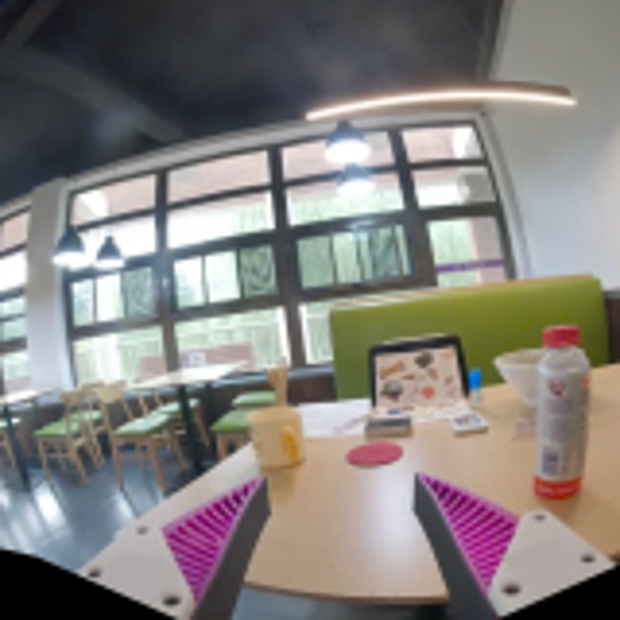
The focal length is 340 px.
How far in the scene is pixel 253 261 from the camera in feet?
10.98

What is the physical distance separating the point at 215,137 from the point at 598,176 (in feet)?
10.93

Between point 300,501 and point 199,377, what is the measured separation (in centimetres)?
200.4

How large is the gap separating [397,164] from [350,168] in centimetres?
85.1

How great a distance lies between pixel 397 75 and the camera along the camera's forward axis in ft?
8.12

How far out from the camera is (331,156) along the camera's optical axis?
85.55 inches

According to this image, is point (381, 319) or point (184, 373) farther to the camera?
point (184, 373)

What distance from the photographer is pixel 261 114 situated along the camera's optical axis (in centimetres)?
301.8

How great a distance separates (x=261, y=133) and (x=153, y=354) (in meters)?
2.58

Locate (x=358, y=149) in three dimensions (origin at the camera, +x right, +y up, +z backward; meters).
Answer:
(0.300, 1.090, -2.080)

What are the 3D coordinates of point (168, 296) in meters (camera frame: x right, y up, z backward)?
(-1.514, 0.174, -3.405)

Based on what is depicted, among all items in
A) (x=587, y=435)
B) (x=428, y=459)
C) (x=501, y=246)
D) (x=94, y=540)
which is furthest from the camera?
(x=501, y=246)

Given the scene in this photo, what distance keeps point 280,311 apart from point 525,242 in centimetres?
242.9

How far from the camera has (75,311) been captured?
11.225 ft

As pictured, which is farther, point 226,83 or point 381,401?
point 226,83

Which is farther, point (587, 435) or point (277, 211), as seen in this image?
point (277, 211)

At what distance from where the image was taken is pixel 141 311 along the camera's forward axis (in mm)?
3436

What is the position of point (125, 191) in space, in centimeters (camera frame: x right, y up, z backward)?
(-222.5, 146.8, -344.7)

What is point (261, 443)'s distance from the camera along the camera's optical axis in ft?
1.63

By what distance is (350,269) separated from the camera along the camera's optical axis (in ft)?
10.59

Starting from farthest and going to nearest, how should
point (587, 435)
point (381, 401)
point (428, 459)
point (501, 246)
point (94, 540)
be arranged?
point (501, 246), point (94, 540), point (381, 401), point (428, 459), point (587, 435)

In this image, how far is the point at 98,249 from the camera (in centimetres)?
261.2

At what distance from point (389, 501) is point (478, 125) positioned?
367.2 cm
